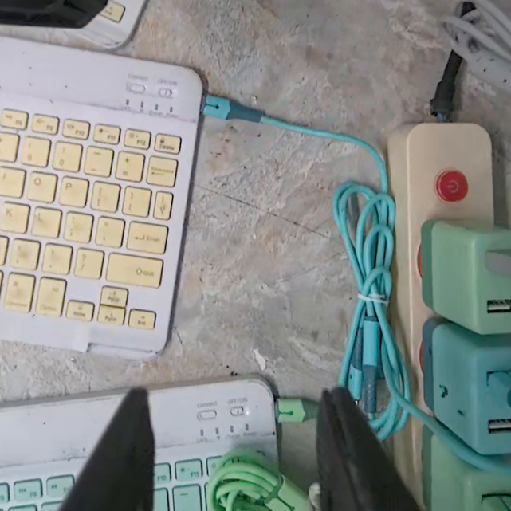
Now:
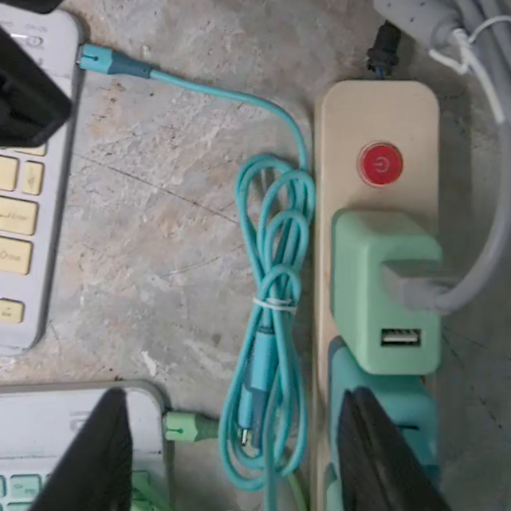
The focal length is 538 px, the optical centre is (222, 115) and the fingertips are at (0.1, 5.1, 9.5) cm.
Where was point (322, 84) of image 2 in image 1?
[393, 126]
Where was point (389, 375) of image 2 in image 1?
[494, 334]
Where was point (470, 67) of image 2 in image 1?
out of view
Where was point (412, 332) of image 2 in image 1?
[507, 302]
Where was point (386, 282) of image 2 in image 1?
[493, 264]
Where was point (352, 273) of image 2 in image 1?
[459, 262]
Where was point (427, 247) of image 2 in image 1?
out of view
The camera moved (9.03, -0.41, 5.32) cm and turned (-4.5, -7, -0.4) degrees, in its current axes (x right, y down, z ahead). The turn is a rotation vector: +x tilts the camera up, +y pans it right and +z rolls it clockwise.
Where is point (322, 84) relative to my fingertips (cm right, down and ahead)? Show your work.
Same point in image 1: (393, 126)
Lens distortion: small
Without the rotation = (393, 126) rotated by (4.5, 7, 0.4) degrees = (469, 85)
Parallax in x = 469 − 322 = 147 px
Pixels from centre = 469 − 222 = 247 px
Depth = (focal length × move right − pixels from centre × move ahead) ÷ parallax = (538 × 9.03 − 247 × 5.32) ÷ 147 = (4858.14 − 1314.04) ÷ 147 = 3544.1 ÷ 147 = 24.1 cm
Right of the camera = (x − centre x) × depth ÷ focal length = (322 − 222) × 24.1 ÷ 538 = 4.5 cm
Down from the camera = (y − centre y) × depth ÷ focal length = (84 − 115) × 24.1 ÷ 538 = -1.4 cm
From the fingertips = (right, down, depth) − fingertips = (4.5, -1.4, 24.1) − (0.1, 5.1, 9.5) = (4.4, -6.5, 14.6) cm
Between the fingers? no
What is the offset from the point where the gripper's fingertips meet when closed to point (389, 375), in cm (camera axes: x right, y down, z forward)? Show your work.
Same point in image 1: (494, 334)
Lens distortion: small
Without the rotation = (494, 334) rotated by (4.5, 7, 0.4) degrees = (571, 302)
Parallax in x = 571 − 389 = 182 px
Pixels from centre = 571 − 222 = 349 px
Depth = (focal length × move right − pixels from centre × move ahead) ÷ parallax = (538 × 9.03 − 349 × 5.32) ÷ 182 = (4858.14 − 1856.68) ÷ 182 = 3001.46 ÷ 182 = 16.5 cm
Right of the camera ≈ 5.1 cm
Down from the camera ≈ 7.4 cm
From the fingertips = (right, down, depth) − fingertips = (5.1, 7.4, 16.5) − (0.1, 5.1, 9.5) = (5.0, 2.3, 7.0) cm
Between the fingers? no
